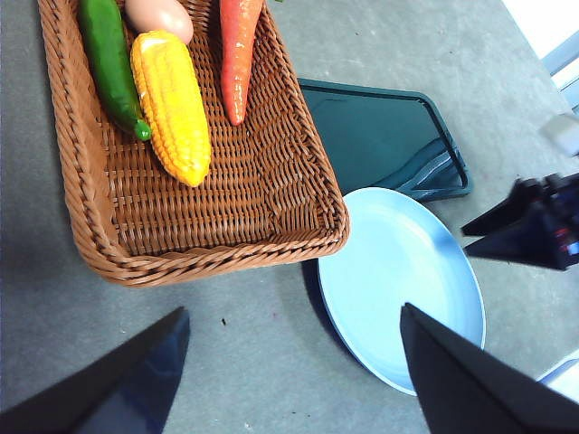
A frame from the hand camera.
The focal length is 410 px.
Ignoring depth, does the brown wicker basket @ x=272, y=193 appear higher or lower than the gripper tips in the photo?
higher

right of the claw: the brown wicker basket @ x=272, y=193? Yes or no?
no

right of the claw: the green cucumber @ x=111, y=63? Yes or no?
no

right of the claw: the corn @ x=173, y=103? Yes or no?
no

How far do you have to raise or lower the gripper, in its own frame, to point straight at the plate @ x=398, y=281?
down: 0.137 m

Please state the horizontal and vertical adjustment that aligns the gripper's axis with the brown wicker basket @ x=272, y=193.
left: 0.022 m / down: 0.037 m

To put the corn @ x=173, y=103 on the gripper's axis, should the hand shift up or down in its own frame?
up

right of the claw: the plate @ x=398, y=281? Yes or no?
yes

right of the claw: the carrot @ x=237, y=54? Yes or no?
no

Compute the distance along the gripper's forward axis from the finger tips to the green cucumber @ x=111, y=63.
~0.229 m

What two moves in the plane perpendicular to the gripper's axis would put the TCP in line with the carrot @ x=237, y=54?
left: 0.054 m / up: 0.079 m

